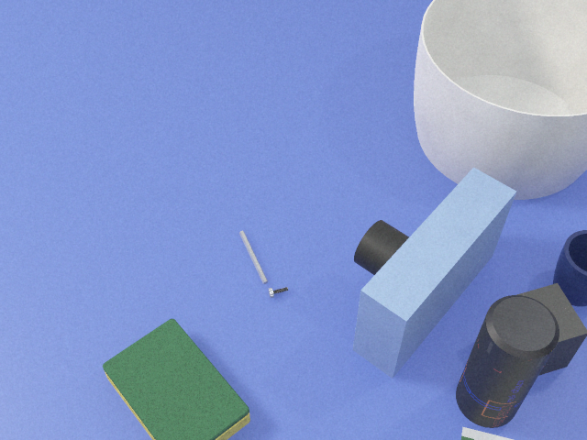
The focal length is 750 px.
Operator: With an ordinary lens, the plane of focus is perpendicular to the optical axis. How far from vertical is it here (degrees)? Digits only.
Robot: 52
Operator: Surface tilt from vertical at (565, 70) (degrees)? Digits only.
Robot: 10
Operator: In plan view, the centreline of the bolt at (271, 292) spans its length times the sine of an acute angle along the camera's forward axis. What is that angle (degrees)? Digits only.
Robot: 17
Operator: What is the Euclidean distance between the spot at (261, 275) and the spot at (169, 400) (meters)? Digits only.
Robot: 0.157
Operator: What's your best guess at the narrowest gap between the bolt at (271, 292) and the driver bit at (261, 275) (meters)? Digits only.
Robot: 0.009
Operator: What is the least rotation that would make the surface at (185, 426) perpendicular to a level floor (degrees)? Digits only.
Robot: 90
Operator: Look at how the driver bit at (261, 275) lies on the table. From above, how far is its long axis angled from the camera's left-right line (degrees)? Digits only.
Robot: 67
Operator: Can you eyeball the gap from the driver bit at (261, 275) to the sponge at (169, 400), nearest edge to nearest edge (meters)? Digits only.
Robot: 0.092
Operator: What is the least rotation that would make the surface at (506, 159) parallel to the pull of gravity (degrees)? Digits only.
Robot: 4
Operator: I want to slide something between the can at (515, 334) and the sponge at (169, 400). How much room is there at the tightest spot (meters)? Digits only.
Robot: 0.178
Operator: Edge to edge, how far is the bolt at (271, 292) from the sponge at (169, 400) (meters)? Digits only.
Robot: 0.088
